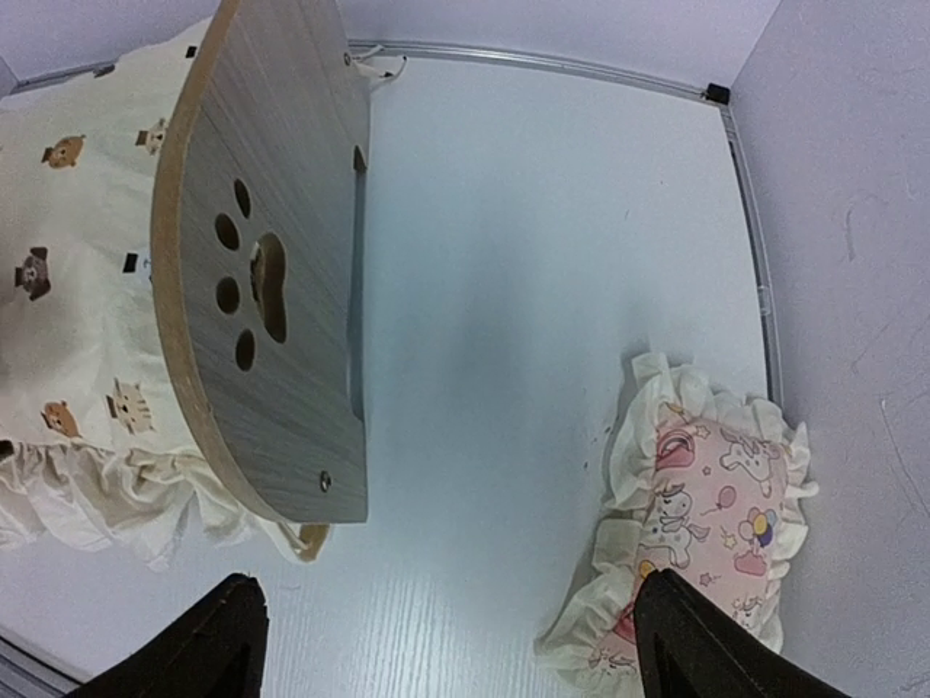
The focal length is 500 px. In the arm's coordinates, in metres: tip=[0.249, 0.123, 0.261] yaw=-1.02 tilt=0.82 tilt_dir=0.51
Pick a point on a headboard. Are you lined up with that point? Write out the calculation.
Headboard: at (284, 291)
Going straight down, the gripper lands at: (441, 552)
Error right in the picture: about -0.078 m
Error up in the picture: about 0.128 m
Picture right, in the arm's axes = (cos(yaw), sin(yaw)) = (cos(-1.02), sin(-1.02)) = (0.523, -0.852)
Picture up, in the arm's axes = (-sin(yaw), cos(yaw)) = (0.852, 0.523)
Move = error right * picture right + error up * picture up = -0.078 * (0.523, -0.852) + 0.128 * (0.852, 0.523) = (0.068, 0.133) m
Target = tip + move = (0.249, 0.123) + (0.068, 0.133) = (0.317, 0.256) m
Length of the move = sqrt(0.068^2 + 0.133^2) = 0.149 m
Lined up (within 0.02 m)? 0.149 >= 0.02, so no
